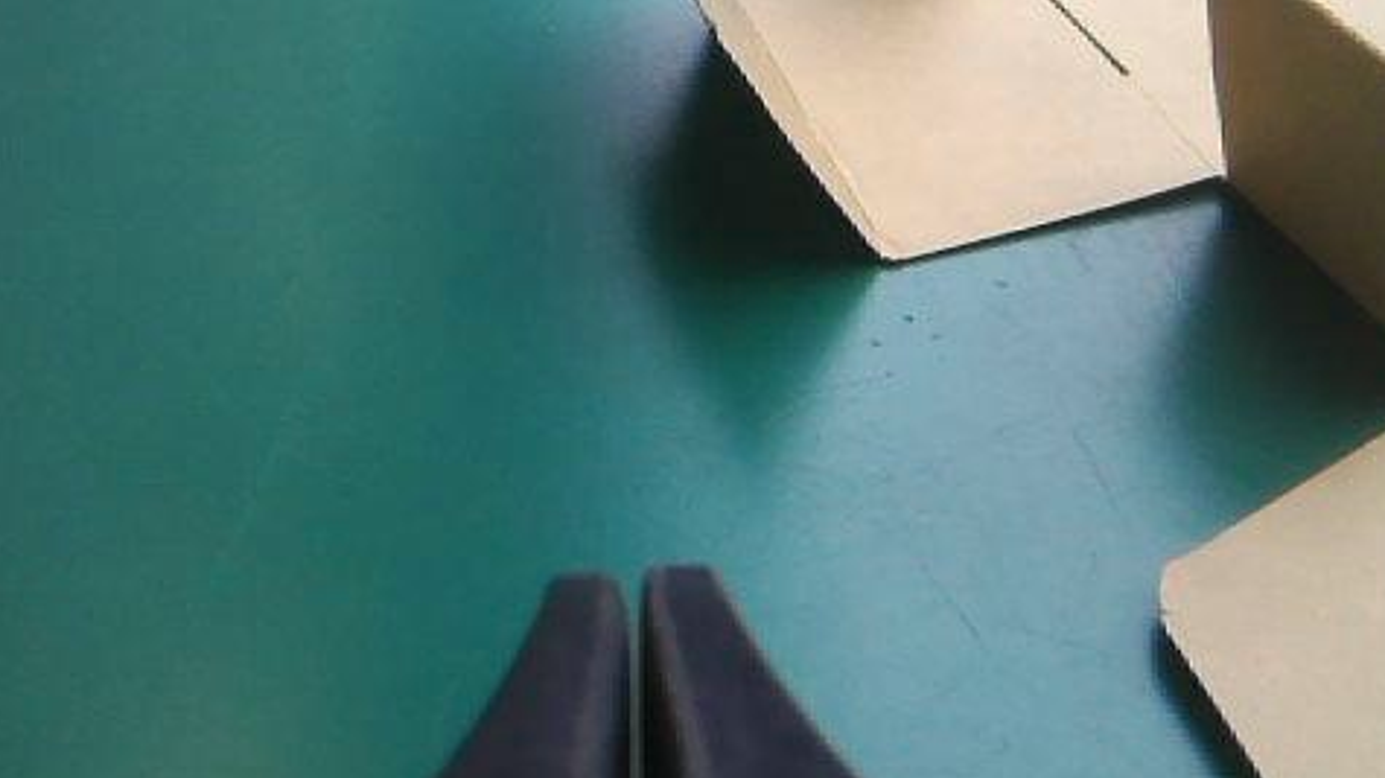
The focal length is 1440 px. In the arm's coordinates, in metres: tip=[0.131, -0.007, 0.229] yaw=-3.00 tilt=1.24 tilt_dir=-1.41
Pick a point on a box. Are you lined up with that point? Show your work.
Box: at (981, 109)
Spot straight below the gripper: below the image
Error right in the image ≈ 0.107 m
Error up in the image ≈ 0.325 m
Image right, in the arm's axes = (cos(yaw), sin(yaw)) = (cos(-3.00), sin(-3.00)) = (-0.990, -0.141)
Image up, in the arm's axes = (-sin(yaw), cos(yaw)) = (0.141, -0.990)
Move = error right * image right + error up * image up = 0.107 * (-0.990, -0.141) + 0.325 * (0.141, -0.990) = (-0.060, -0.337) m
Target = tip + move = (0.131, -0.007) + (-0.060, -0.337) = (0.071, -0.344) m
Length of the move = sqrt((-0.060)^2 + (-0.337)^2) = 0.342 m
Lined up (within 0.02 m)? 0.342 >= 0.02, so no
